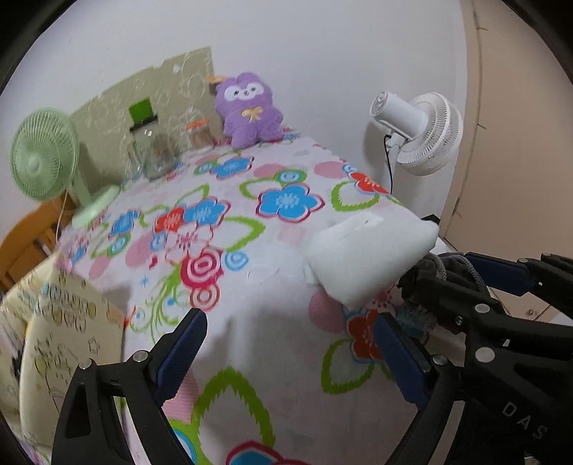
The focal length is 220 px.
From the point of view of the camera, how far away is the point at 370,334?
0.141m

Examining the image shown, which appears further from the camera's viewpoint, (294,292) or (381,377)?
(294,292)

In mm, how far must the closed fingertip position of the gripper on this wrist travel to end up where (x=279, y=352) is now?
39

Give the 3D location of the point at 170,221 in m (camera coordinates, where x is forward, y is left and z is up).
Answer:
(0.278, 0.167, 0.041)

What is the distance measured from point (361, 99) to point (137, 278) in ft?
2.506

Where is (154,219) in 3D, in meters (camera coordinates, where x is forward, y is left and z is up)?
(0.292, 0.206, 0.047)

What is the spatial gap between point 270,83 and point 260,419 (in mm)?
673

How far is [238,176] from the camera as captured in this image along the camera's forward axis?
1.115 ft

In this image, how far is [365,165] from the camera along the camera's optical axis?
2.477ft

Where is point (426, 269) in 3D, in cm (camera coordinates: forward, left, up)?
(11.2, -8.2, -1.2)

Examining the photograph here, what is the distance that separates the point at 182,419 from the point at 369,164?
874mm

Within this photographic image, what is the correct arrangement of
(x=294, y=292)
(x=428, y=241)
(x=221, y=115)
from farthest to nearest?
(x=221, y=115) → (x=294, y=292) → (x=428, y=241)

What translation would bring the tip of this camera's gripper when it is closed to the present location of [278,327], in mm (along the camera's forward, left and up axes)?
(25, 7, -22)

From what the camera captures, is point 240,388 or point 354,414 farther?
point 240,388

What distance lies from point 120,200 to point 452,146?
0.841 meters

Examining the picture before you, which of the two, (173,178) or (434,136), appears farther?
(434,136)

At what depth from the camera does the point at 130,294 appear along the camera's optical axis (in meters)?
0.193

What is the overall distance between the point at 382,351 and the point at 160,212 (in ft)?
1.122

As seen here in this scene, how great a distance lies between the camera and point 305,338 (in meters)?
0.147

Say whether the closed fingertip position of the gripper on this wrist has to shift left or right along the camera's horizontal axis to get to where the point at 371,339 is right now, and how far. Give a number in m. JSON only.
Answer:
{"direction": "right", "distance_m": 0.059}

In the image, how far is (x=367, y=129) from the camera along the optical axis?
65.4cm

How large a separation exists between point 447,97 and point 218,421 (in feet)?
4.010

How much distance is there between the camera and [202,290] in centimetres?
18.7

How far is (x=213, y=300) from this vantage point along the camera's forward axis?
0.585 ft

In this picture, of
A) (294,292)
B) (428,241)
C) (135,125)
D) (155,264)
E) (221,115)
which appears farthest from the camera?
(221,115)

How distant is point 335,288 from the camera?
133 millimetres

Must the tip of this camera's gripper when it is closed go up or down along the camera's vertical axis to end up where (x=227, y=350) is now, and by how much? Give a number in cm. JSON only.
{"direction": "down", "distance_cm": 3.9}
